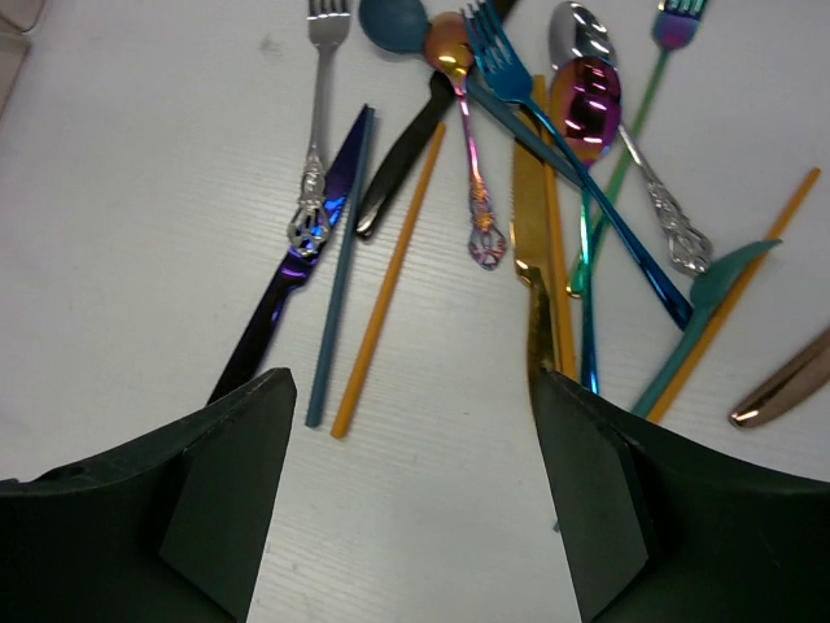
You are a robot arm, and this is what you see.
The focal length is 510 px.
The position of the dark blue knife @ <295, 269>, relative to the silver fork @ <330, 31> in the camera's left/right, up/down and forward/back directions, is 15 millimeters left, 151 millimeters down and 26 millimeters back.
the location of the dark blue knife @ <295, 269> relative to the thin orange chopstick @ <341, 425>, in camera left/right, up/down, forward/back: 29 millimeters left, 84 millimeters up and 21 millimeters forward
